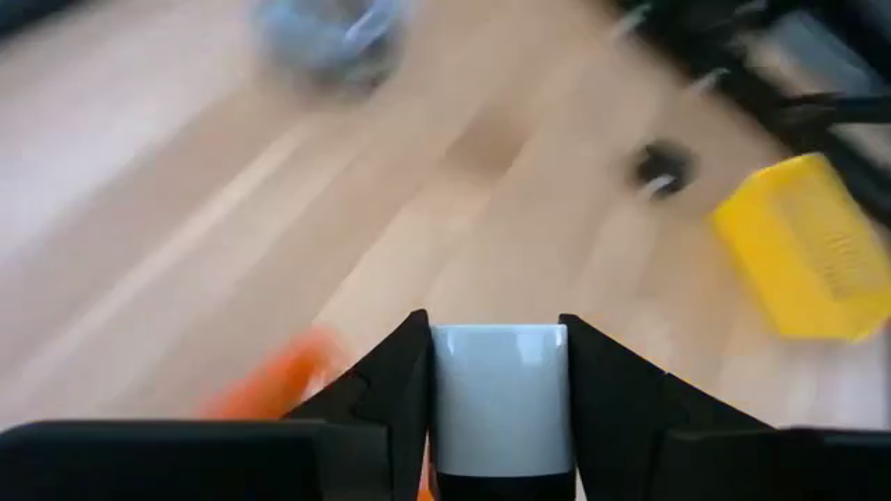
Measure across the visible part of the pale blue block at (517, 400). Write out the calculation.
True span ≈ 2.7 cm
Edge pixels: (433, 400), (568, 400)
Apparent span = 568 - 433 = 135 px
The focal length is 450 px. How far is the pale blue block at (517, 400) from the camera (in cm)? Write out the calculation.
Depth = focal length × true span / apparent span = 450 × 2.7 / 135 = 9.0 cm
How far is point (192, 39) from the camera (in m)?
0.315
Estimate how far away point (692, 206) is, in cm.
43.6
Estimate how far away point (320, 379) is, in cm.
22.2
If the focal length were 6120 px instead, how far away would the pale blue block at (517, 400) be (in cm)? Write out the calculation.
Depth = focal length × true span / apparent span = 6120 × 2.7 / 135 = 122.4 cm
